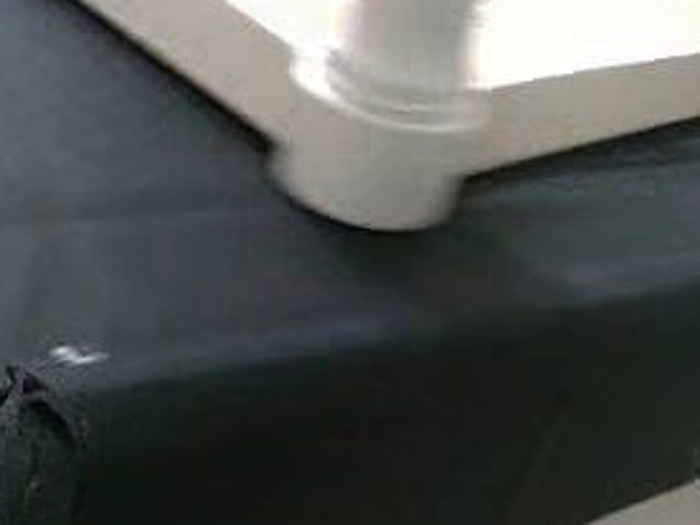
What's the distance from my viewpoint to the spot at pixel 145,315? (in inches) 8.3 inches
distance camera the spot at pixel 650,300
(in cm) 28.2 centimetres
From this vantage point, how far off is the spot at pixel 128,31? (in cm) 33.4 centimetres
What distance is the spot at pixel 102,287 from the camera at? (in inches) 8.5 inches
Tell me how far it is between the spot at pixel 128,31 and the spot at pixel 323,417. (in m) 0.170 metres
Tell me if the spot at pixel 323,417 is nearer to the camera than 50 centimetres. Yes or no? yes
